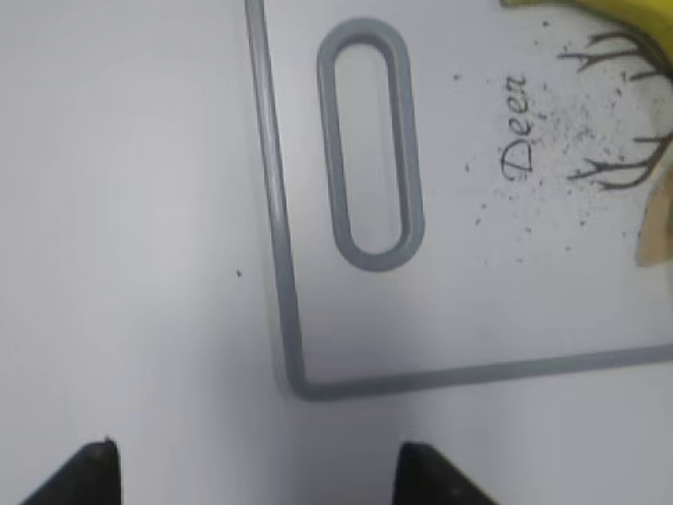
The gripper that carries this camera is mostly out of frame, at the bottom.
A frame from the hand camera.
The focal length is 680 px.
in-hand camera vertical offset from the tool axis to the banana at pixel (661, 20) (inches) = 3.4 up
